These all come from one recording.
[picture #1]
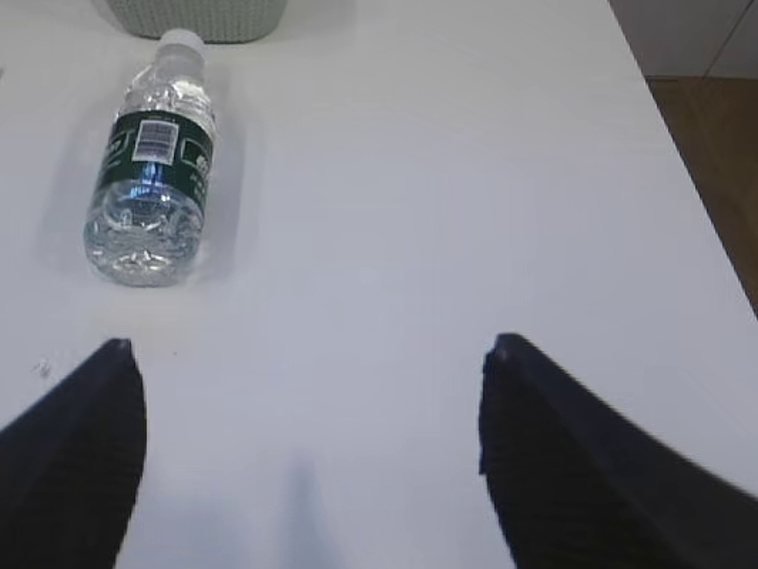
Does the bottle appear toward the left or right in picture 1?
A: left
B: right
A

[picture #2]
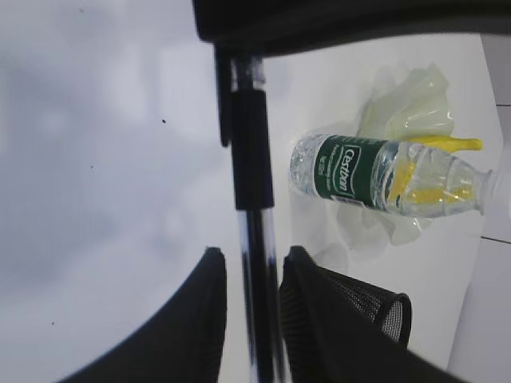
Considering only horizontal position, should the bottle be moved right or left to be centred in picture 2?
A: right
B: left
B

